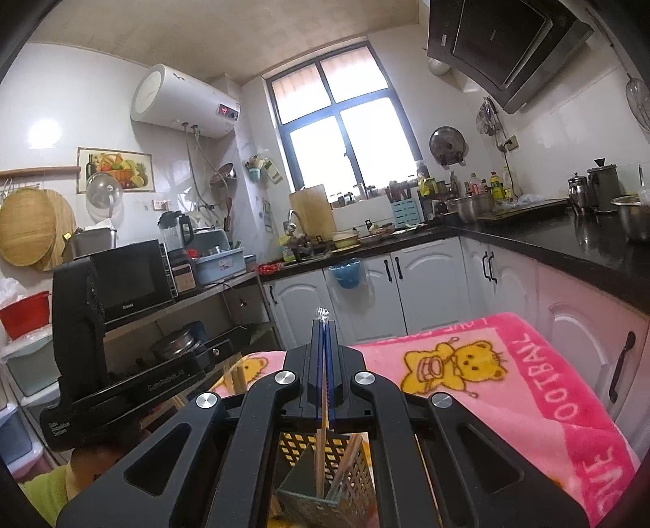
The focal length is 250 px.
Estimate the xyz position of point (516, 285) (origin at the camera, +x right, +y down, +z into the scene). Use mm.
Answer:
(592, 56, 591)

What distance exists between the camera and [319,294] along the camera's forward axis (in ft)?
4.983

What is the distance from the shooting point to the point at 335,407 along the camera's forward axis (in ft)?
0.233

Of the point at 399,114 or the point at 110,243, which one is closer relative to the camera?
the point at 110,243

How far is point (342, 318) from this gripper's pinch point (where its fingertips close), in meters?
1.416

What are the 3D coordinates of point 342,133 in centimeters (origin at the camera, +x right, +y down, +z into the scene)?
(17.4, -115.9, 194.6)

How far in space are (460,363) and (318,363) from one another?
44.4 centimetres

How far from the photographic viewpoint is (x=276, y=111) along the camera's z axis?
2071mm

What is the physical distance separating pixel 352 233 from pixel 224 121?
1344 millimetres

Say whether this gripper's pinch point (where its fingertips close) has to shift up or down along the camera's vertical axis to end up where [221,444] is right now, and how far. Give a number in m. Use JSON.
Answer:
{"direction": "down", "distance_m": 0.018}

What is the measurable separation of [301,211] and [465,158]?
54.64 inches

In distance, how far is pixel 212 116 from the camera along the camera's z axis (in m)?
1.472

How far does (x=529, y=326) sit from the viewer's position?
40.2 centimetres

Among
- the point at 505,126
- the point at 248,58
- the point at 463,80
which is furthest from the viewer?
the point at 248,58

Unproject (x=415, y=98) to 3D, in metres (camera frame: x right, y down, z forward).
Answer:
(0.765, -1.381, 1.607)

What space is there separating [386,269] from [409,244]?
189 millimetres

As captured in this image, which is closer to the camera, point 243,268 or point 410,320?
point 410,320

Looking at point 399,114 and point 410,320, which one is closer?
point 410,320

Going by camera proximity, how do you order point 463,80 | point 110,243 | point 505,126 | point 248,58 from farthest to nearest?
point 248,58 > point 463,80 > point 505,126 > point 110,243

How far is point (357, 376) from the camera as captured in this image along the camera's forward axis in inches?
3.14

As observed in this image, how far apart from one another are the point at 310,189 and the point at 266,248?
0.594 m

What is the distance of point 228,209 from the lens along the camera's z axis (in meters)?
1.846

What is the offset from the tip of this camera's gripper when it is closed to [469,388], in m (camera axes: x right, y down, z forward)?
(0.246, 0.168, 0.203)

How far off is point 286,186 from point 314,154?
390 millimetres

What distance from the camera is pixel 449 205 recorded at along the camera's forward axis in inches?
60.81

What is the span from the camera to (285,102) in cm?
207.5

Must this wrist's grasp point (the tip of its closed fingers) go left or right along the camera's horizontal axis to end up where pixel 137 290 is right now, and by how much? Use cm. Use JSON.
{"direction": "left", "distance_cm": 70.3}
